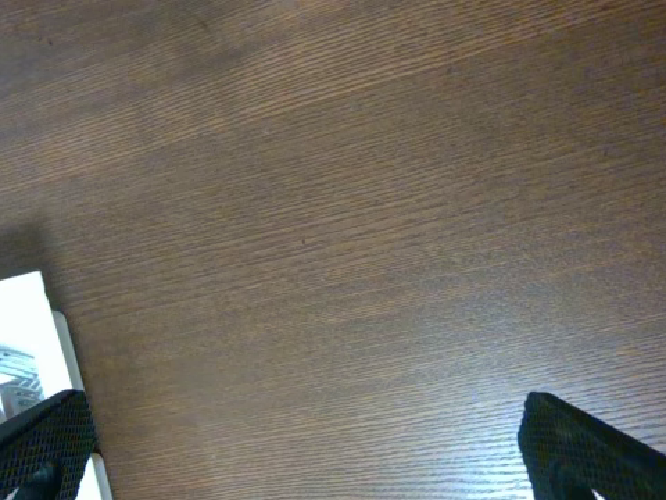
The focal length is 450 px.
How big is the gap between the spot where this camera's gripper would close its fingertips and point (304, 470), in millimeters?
229

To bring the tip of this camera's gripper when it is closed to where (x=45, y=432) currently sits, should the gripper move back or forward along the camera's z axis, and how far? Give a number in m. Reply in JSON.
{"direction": "back", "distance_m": 0.019}

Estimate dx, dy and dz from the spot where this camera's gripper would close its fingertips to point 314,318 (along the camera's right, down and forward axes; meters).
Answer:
(-0.005, 0.010, 0.196)

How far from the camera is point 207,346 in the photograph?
297 millimetres

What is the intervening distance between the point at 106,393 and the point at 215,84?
225mm

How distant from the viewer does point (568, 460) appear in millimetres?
81

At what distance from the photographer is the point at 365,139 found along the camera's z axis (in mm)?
285

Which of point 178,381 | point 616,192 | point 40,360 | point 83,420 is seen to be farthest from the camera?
point 178,381

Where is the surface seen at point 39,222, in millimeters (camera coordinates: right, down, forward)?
(-207, -19, 301)

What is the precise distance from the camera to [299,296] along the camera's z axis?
291 mm

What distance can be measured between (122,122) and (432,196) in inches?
8.30

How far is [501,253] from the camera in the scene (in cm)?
28.2

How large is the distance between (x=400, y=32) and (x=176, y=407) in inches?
11.19

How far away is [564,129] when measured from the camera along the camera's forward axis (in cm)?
27.7

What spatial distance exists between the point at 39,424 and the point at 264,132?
0.240 metres

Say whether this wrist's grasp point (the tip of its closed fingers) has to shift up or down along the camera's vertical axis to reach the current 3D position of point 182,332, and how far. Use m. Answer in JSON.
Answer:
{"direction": "down", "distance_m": 0.021}

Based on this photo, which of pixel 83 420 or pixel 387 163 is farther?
pixel 387 163

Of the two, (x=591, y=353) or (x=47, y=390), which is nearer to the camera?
(x=47, y=390)

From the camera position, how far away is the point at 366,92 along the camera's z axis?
28.4 cm

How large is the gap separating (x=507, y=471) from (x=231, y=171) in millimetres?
257

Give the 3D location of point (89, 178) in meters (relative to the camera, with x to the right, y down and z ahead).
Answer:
(-0.168, -0.049, 0.298)

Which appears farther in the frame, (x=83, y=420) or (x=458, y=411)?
(x=458, y=411)

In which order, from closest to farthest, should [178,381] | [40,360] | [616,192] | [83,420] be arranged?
1. [83,420]
2. [40,360]
3. [616,192]
4. [178,381]

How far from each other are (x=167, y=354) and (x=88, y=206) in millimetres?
116

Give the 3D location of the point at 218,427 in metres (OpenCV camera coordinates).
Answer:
(-0.077, 0.119, 0.298)

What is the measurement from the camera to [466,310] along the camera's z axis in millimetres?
284

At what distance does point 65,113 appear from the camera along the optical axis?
297mm
